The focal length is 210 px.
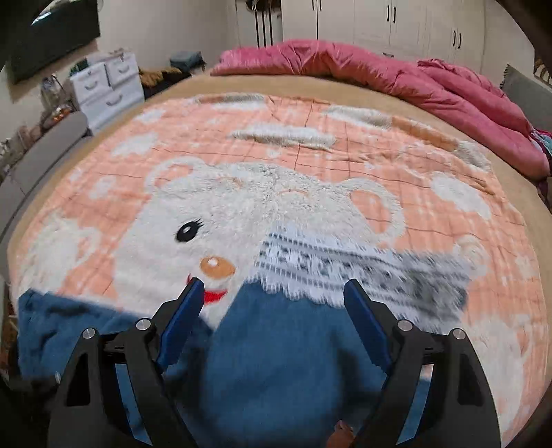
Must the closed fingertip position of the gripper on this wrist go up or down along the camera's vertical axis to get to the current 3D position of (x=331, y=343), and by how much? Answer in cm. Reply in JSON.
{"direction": "down", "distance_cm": 4.8}

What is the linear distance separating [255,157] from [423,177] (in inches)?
10.35

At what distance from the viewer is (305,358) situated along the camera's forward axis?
124 mm

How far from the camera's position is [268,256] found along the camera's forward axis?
189 millimetres

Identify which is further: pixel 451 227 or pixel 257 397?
pixel 451 227

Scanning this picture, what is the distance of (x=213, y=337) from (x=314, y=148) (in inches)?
11.25

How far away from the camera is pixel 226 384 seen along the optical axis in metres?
0.111

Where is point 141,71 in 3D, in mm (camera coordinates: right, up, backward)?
(-1031, 1198, -1054)

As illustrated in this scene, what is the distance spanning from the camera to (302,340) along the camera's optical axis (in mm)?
134

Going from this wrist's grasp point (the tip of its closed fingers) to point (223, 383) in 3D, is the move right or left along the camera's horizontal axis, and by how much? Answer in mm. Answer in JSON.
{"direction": "left", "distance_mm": 36}

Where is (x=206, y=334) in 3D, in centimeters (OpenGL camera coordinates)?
(-5.1, -8.0, -13.6)

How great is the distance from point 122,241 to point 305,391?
0.252 m

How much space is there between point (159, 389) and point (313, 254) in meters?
0.171

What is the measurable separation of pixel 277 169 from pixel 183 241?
153 millimetres

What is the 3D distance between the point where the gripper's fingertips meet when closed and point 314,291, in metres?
0.056

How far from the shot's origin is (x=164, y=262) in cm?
19.7

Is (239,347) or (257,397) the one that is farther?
(239,347)

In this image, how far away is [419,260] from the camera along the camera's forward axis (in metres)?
0.182

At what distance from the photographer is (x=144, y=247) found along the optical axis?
20.7 cm

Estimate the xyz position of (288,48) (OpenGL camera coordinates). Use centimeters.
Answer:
(6.1, 75.6, -66.1)

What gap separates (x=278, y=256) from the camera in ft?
0.627

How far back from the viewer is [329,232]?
0.703 ft

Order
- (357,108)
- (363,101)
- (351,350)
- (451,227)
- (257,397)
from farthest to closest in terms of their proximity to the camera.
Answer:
1. (363,101)
2. (357,108)
3. (451,227)
4. (351,350)
5. (257,397)

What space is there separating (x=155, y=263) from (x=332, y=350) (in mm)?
186

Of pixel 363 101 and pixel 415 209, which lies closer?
pixel 415 209

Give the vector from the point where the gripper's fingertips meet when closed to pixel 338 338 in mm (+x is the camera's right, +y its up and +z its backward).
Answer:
(46, -46, -5)

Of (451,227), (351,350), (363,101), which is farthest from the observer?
(363,101)
